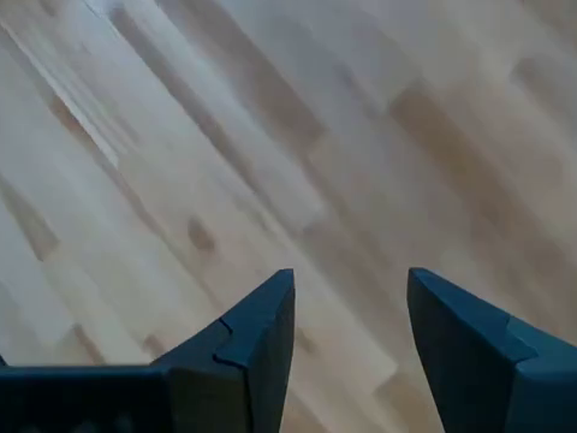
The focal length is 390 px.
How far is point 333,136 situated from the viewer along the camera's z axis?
0.335 m

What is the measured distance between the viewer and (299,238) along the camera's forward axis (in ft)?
1.130

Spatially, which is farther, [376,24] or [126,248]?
[126,248]

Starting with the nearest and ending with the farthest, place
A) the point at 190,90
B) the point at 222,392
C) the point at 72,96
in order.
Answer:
the point at 222,392 < the point at 190,90 < the point at 72,96

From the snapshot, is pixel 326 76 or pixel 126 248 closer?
pixel 326 76

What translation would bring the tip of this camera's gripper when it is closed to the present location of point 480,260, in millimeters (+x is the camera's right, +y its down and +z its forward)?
(139, 17, 201)

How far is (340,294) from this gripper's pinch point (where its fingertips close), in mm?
236

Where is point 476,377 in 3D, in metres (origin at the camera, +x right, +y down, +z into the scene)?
(0.034, 0.029, 0.067)

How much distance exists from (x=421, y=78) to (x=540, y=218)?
0.490ft

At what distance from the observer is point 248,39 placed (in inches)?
13.81

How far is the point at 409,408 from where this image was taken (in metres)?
0.326

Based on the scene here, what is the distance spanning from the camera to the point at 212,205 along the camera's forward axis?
14.30 inches

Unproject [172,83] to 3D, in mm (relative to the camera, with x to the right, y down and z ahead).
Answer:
(-107, -123, 369)

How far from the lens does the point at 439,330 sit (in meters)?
0.082

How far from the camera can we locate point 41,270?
0.408m

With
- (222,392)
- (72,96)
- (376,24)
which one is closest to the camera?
(222,392)

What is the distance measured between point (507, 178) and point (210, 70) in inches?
10.79

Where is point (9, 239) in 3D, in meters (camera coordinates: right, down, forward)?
(-0.283, 0.024, 0.416)

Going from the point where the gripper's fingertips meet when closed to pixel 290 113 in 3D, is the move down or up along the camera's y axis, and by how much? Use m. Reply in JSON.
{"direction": "up", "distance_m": 0.109}

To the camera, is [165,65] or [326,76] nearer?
[326,76]

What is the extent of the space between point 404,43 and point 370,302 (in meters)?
0.220

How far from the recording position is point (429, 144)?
31.6 cm

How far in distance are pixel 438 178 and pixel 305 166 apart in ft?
0.369

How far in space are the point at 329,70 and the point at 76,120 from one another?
0.826ft

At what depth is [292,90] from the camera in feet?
1.123

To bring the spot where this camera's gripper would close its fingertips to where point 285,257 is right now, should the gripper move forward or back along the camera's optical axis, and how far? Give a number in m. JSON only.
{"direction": "forward", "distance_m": 0.240}

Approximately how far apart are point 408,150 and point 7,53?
0.407 m
